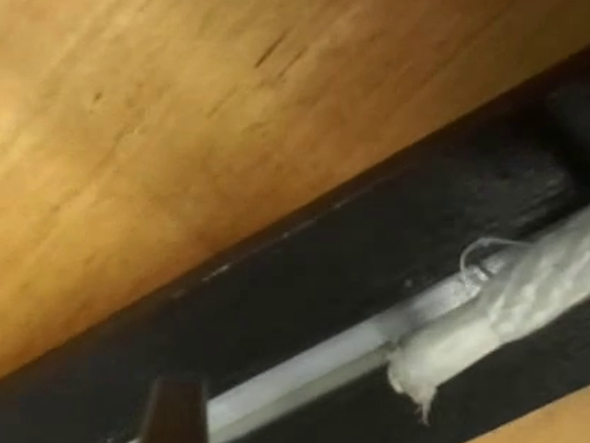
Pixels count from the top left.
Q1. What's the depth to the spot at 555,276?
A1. 21.9 cm

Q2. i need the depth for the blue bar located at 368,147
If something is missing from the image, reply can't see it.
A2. can't see it

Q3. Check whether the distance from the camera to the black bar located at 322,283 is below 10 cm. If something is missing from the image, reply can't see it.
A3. no

